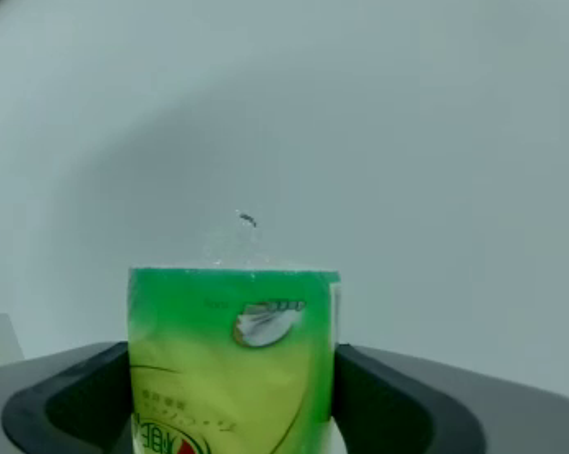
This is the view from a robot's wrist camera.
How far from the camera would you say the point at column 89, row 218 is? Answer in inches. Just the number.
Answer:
7.9
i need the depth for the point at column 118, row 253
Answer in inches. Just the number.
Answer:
7.8
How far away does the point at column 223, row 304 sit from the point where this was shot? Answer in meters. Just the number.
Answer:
0.069
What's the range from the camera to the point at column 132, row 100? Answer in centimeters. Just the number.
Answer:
21.5
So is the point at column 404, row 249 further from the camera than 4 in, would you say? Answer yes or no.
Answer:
yes
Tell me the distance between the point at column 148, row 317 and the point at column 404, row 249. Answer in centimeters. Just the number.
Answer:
19.6
